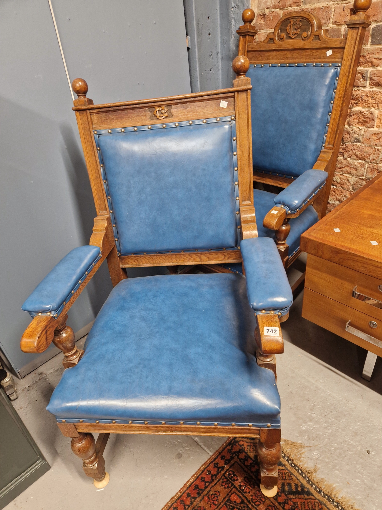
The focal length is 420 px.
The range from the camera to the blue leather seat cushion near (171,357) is 1.13 meters.
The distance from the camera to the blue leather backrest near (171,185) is 1.33 meters.
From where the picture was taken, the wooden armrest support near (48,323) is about 1.05 meters away.
